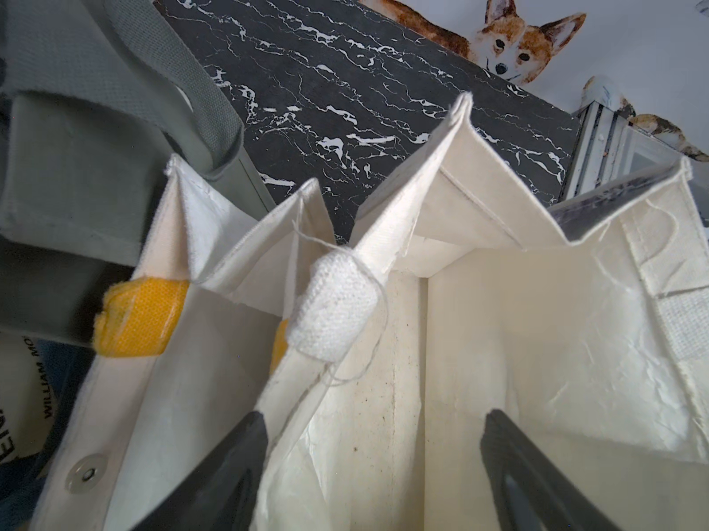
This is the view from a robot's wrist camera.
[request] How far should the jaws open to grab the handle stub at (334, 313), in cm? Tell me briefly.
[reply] It measures about 2.6 cm.
